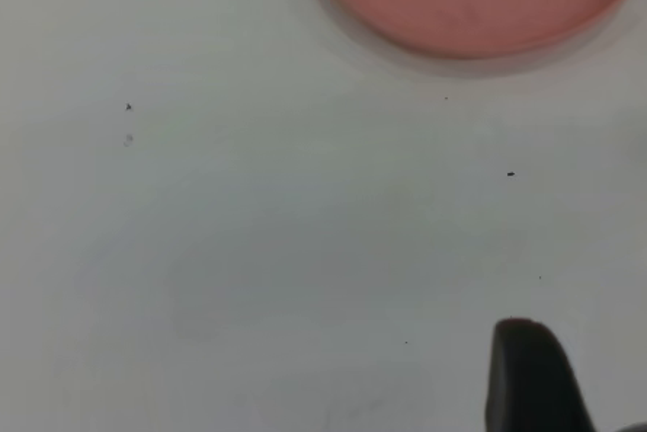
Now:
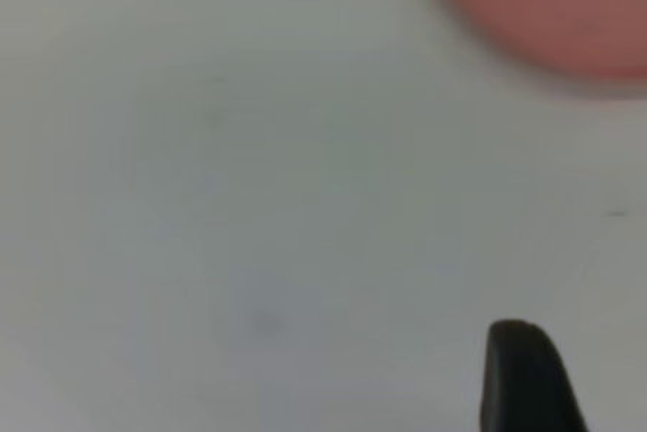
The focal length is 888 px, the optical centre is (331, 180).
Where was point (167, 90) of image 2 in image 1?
[84, 117]
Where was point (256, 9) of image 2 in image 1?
[161, 35]
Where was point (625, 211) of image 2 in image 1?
[526, 165]
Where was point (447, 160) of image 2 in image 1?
[356, 143]
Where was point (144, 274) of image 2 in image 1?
[77, 287]
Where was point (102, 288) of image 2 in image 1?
[37, 306]
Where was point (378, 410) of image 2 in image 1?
[320, 379]
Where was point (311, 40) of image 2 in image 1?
[216, 55]
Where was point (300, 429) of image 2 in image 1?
[246, 409]
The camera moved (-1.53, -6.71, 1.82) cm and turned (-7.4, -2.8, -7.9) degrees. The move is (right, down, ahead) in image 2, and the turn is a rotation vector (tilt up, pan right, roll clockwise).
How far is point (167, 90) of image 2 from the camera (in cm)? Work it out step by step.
In image 1: (84, 117)
Lens distortion: small
With the camera's turn undone = (84, 117) rotated by (7.4, 2.8, 7.9) degrees = (145, -29)
Parallax in y = -29 - 90 = -119 px
Pixels from centre = -29 - 180 = -209 px
Depth = (focal length · move down - pixels from centre · move ahead) / parallax = (888 · (-6.71) - (-209) · 1.82) / (-119) = (-5958.48 - (-380.38)) / (-119) = -5578.1 / (-119) = 46.9 cm
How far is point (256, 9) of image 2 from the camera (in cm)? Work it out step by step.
In image 1: (161, 35)
Lens distortion: small
With the camera's turn undone = (161, 35) rotated by (7.4, 2.8, 7.9) degrees = (231, -104)
Parallax in y = -104 - 9 = -113 px
Pixels from centre = -104 - 180 = -284 px
Depth = (focal length · move down - pixels from centre · move ahead) / parallax = (888 · (-6.71) - (-284) · 1.82) / (-113) = (-5958.48 - (-516.88)) / (-113) = -5441.6 / (-113) = 48.2 cm
